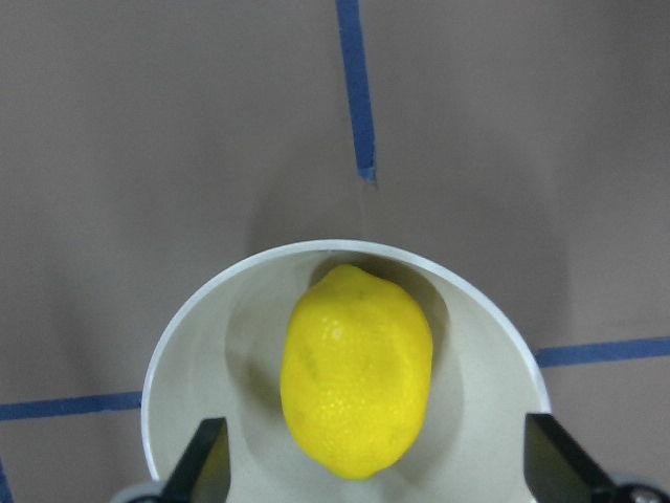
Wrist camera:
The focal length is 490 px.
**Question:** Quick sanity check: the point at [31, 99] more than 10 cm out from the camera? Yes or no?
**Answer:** Yes

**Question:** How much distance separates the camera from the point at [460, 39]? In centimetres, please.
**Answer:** Roughly 21 cm

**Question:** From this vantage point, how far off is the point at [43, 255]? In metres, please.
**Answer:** Roughly 0.25 m

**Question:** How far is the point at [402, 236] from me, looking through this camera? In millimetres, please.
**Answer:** Roughly 228 mm

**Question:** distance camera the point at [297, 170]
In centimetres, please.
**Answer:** Roughly 23 cm

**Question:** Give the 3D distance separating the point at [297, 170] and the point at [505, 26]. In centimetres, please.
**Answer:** Roughly 11 cm

